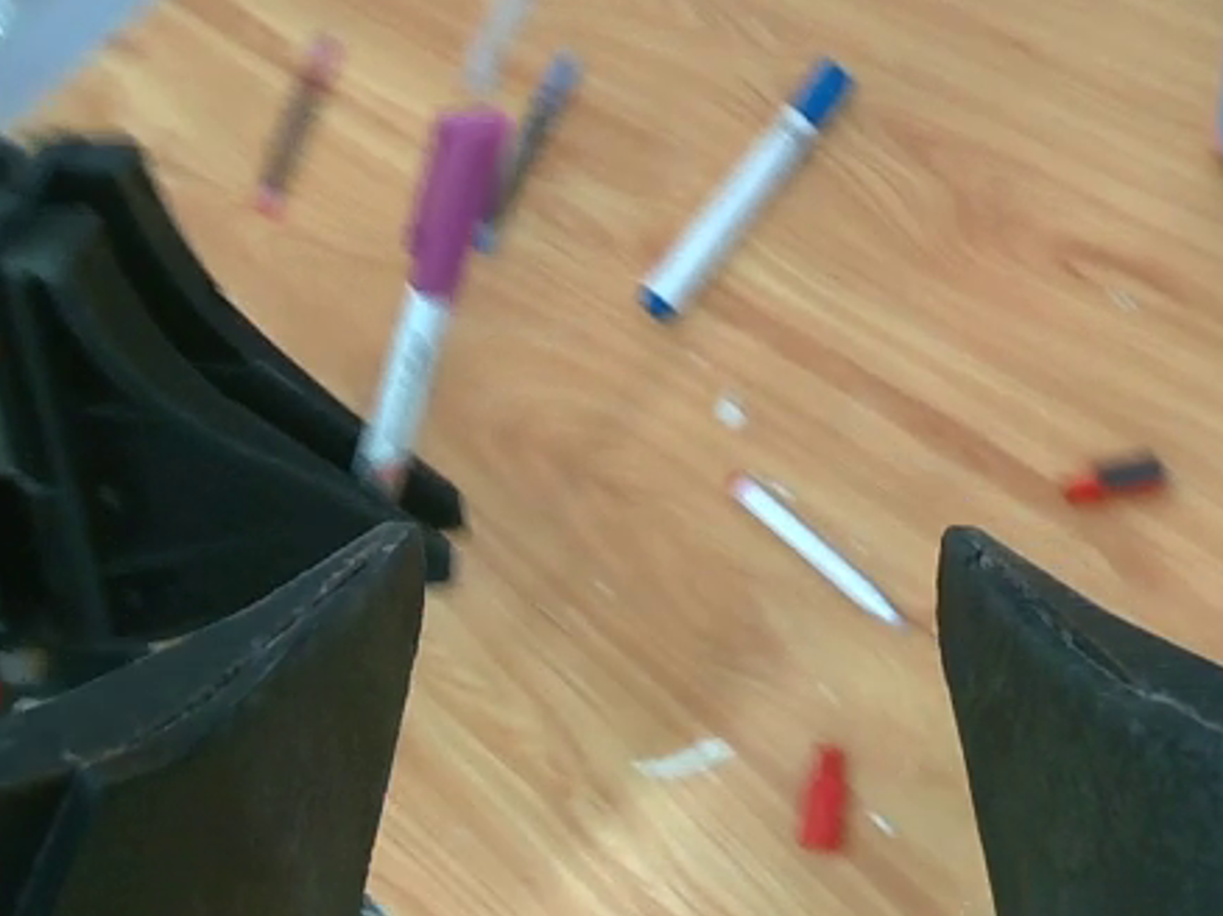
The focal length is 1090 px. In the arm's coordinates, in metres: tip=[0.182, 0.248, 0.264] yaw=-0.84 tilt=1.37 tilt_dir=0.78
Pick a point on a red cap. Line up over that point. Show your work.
Red cap: at (822, 811)
Spot straight below the gripper: (835, 808)
Gap right in the image ≈ -0.005 m
Gap up in the image ≈ -0.001 m
Image right, in the arm's axes = (cos(yaw), sin(yaw)) = (cos(-0.84), sin(-0.84)) = (0.667, -0.745)
Image up, in the arm's axes = (-sin(yaw), cos(yaw)) = (0.745, 0.667)
Move = gap right × image right + gap up × image up = -0.005 × (0.667, -0.745) + (-0.001) × (0.745, 0.667) = (-0.004, 0.003) m
Target = tip + move = (0.182, 0.248) + (-0.004, 0.003) = (0.178, 0.251) m
Length of the move = √((-0.004)² + 0.003²) = 0.005 m
Lined up before the move (within 0.02 m)? 0.005 < 0.02, so yes
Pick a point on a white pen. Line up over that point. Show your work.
White pen: at (772, 160)
Spot straight below the gripper: (835, 808)
Gap right in the image ≈ -0.010 m
Gap up in the image ≈ 0.268 m
Image right, in the arm's axes = (cos(yaw), sin(yaw)) = (cos(-0.84), sin(-0.84)) = (0.667, -0.745)
Image up, in the arm's axes = (-sin(yaw), cos(yaw)) = (0.745, 0.667)
Move = gap right × image right + gap up × image up = -0.010 × (0.667, -0.745) + 0.268 × (0.745, 0.667) = (0.193, 0.186) m
Target = tip + move = (0.182, 0.248) + (0.193, 0.186) = (0.375, 0.434) m
Length of the move = √(0.193² + 0.186²) = 0.268 m
Lined up before the move (within 0.02 m)? 0.268 ≥ 0.02, so no
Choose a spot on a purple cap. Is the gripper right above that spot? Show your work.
Purple cap: at (467, 149)
Spot straight below the gripper: (835, 808)
Gap right in the image ≈ -0.043 m
Gap up in the image ≈ 0.095 m
Image right, in the arm's axes = (cos(yaw), sin(yaw)) = (cos(-0.84), sin(-0.84)) = (0.667, -0.745)
Image up, in the arm's axes = (-sin(yaw), cos(yaw)) = (0.745, 0.667)
Move = gap right × image right + gap up × image up = -0.043 × (0.667, -0.745) + 0.095 × (0.745, 0.667) = (0.042, 0.095) m
Target = tip + move = (0.182, 0.248) + (0.042, 0.095) = (0.224, 0.343) m
Length of the move = √(0.042² + 0.095²) = 0.104 m
Lined up (within 0.02 m)? 0.104 ≥ 0.02, so no
